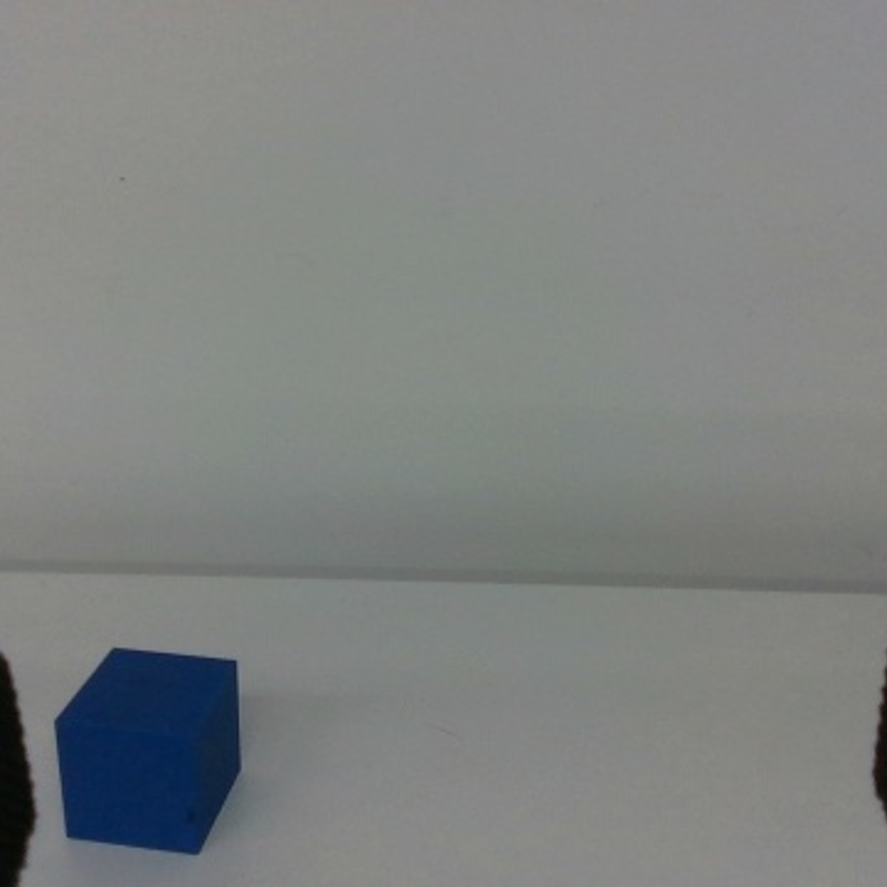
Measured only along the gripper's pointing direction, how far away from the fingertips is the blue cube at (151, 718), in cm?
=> Roughly 24.6 cm.
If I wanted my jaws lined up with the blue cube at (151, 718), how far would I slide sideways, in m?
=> Left by 0.102 m.
